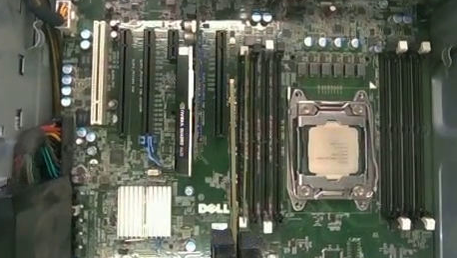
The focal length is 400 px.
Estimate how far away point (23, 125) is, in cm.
28.0
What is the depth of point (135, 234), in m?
0.322
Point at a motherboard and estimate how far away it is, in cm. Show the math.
Location: (258, 105)
Endpoints: (73, 143), (429, 133)
Apparent span = sqrt((429 - 73)^2 + (143 - 133)^2) = 356 px
True span: about 30.5 cm
Depth = focal length * true span / apparent span = 400 * 30.5 / 356 = 34.3 cm
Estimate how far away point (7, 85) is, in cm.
25.8
